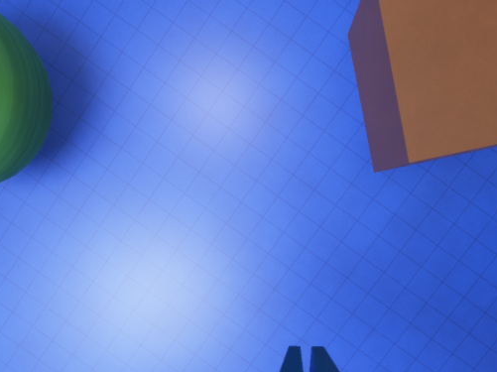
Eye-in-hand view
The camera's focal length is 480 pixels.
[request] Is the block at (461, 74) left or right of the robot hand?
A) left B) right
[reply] B
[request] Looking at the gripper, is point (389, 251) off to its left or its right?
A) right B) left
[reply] A
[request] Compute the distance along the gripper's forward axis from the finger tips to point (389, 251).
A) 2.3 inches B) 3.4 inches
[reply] B
